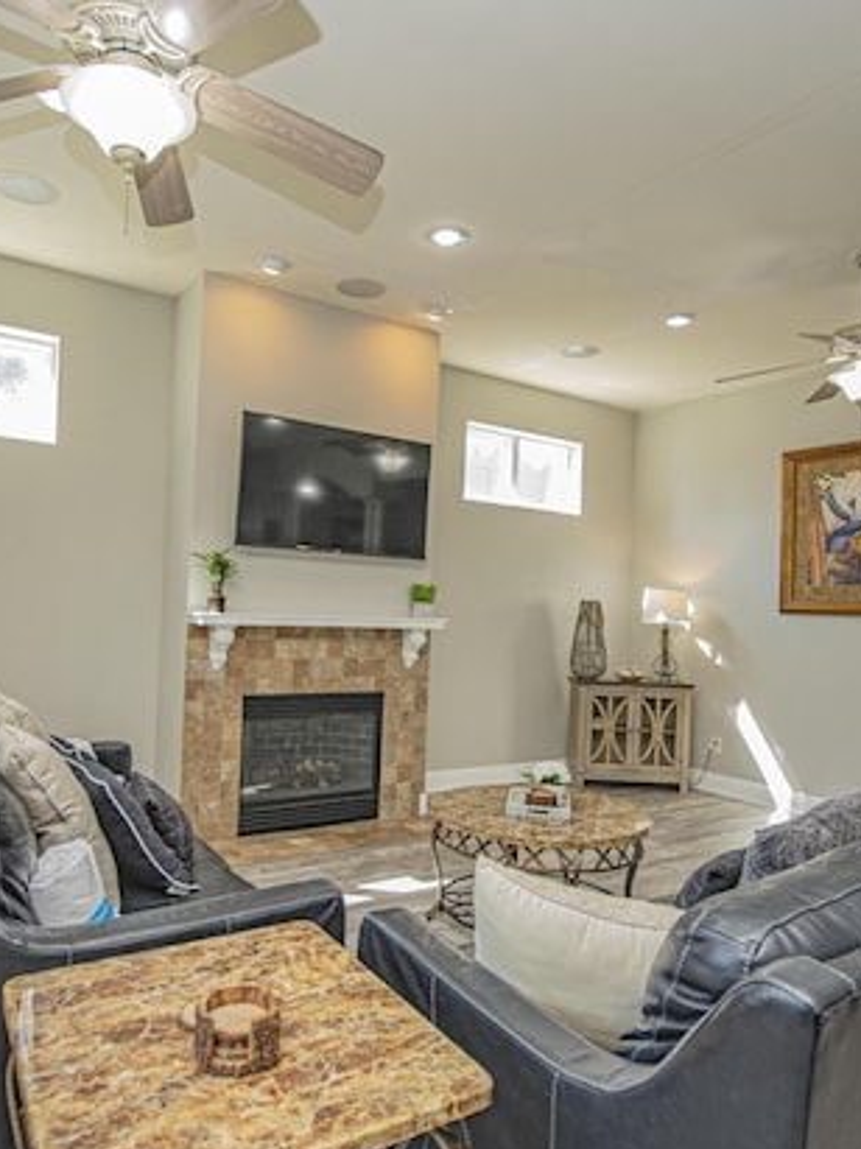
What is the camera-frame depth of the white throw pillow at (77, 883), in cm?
178.4
